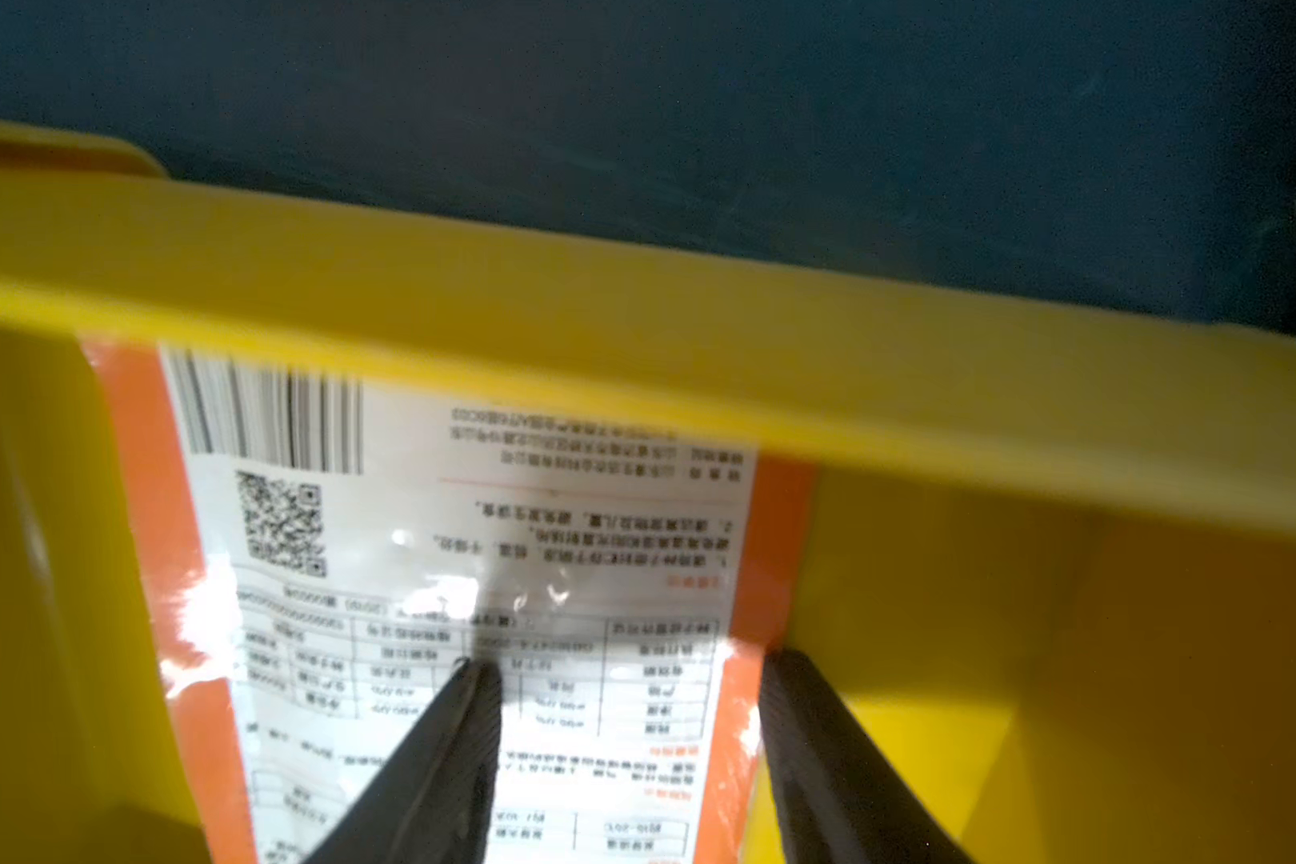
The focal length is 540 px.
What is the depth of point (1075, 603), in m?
0.086
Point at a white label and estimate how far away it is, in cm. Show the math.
Position in the image: (421, 530)
Opposite edges: (185, 616), (717, 691)
Apparent size = sqrt((717 - 185)^2 + (691 - 616)^2) = 537 px
Real size ≈ 10.0 cm
Distance = focal length * real size / apparent size = 540 * 10.0 / 537 = 10.1 cm
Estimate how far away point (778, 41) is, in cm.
7.3
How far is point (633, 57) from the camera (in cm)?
7.7
